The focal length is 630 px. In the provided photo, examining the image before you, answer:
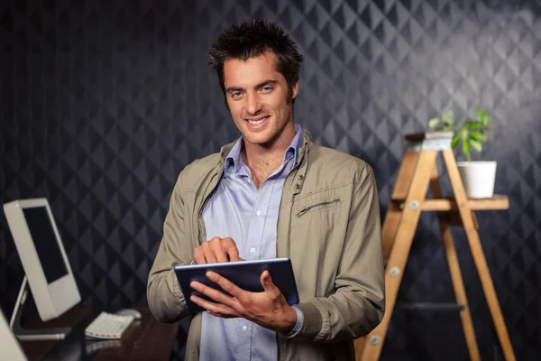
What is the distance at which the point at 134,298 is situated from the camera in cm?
330

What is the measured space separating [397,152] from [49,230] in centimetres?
178

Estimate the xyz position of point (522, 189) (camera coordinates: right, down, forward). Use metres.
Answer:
(1.31, 0.05, 3.28)

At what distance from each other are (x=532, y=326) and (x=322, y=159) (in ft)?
7.31

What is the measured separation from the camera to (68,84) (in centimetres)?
329

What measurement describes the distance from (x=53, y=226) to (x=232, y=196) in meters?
1.13

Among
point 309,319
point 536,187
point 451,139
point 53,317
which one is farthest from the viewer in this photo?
point 536,187

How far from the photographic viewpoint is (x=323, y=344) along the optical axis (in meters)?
1.51

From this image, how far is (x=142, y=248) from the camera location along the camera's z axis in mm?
3295

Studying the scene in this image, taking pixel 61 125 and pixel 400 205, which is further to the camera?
pixel 61 125

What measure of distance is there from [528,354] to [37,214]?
2.51m

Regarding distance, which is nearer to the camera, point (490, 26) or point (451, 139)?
point (451, 139)

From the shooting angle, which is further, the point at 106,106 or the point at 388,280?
the point at 106,106

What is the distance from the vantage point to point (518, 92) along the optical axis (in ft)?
10.8

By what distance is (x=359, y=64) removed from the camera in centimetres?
328

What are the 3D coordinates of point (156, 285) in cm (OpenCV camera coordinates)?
(-27, 25, 151)

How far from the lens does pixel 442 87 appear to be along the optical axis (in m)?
3.28

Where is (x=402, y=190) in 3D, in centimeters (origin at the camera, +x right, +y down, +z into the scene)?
(58, 5, 277)

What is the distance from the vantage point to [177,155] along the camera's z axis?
3.28m

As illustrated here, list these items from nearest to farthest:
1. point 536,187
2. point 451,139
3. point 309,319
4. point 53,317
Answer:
point 309,319
point 53,317
point 451,139
point 536,187

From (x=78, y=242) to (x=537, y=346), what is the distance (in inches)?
96.4

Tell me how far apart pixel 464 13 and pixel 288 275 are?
8.14 feet

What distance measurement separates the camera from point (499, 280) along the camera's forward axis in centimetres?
328
